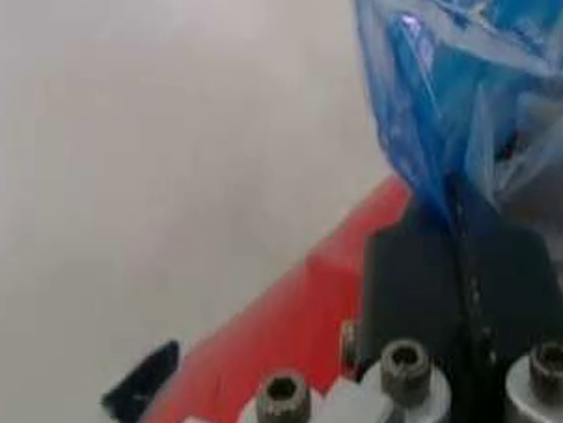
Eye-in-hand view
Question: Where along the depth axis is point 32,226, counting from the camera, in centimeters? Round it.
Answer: About 43 cm.

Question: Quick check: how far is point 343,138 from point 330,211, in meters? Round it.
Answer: About 0.06 m.

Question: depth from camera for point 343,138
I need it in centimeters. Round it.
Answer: About 60 cm.

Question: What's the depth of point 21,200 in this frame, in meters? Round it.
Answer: About 0.42 m.

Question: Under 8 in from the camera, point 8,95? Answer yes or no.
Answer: No.

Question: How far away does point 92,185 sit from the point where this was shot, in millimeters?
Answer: About 446 mm.

